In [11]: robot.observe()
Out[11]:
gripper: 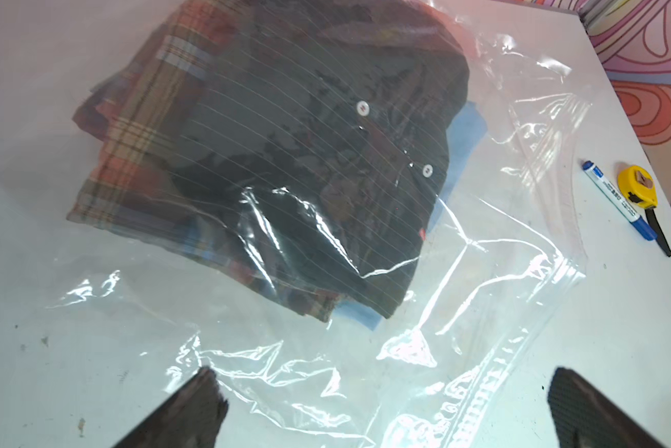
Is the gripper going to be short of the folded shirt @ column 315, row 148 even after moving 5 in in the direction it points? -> yep
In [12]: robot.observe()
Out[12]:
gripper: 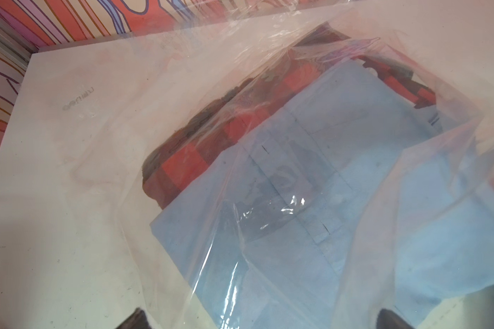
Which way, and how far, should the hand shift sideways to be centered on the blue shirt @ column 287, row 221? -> 1.0 in right
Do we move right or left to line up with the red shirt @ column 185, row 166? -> left
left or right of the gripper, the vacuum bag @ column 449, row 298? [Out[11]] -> right
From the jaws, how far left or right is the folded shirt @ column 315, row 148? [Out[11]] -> 2.0 in left
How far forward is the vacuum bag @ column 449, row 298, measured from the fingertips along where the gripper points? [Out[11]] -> 8.7 in
